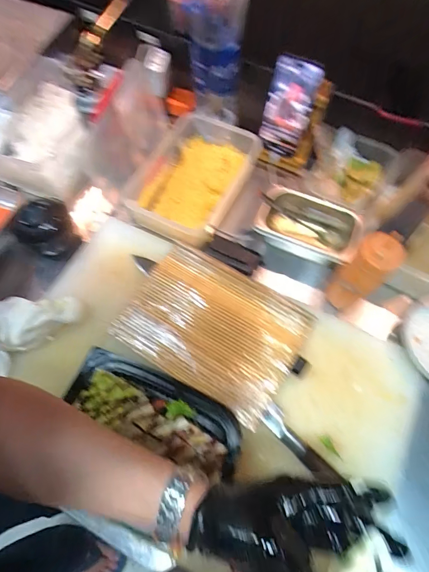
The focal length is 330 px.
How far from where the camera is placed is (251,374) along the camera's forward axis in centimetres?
50.4

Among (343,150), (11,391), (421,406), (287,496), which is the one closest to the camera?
(287,496)

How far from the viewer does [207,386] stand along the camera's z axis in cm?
50.0

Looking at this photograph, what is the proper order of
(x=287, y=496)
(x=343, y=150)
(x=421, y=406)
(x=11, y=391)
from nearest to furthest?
(x=287, y=496)
(x=11, y=391)
(x=421, y=406)
(x=343, y=150)

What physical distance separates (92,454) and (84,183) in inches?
19.89

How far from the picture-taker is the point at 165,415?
45.2 cm

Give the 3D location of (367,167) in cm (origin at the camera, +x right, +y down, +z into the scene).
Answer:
(28.7, -22.2, 62.5)

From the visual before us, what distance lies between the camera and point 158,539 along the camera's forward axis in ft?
1.330

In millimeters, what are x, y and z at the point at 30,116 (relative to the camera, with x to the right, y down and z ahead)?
(-353, -326, 643)

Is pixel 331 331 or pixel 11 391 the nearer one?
pixel 11 391

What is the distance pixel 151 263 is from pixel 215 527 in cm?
40.0

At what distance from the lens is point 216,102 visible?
0.686 m

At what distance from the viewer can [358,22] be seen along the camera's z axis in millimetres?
600

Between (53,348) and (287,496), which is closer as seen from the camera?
(287,496)

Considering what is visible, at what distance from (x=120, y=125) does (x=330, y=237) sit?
0.415 metres

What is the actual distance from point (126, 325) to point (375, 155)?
0.545 metres

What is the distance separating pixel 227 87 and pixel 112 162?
0.846 feet

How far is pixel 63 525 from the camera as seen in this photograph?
3.409ft

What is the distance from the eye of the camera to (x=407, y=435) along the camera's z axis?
47.6 cm

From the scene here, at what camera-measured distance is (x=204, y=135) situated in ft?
2.226

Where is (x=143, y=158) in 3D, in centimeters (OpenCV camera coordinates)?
(-13.6, -24.5, 64.1)

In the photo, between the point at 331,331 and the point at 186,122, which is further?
the point at 186,122

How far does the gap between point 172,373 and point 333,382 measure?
244mm
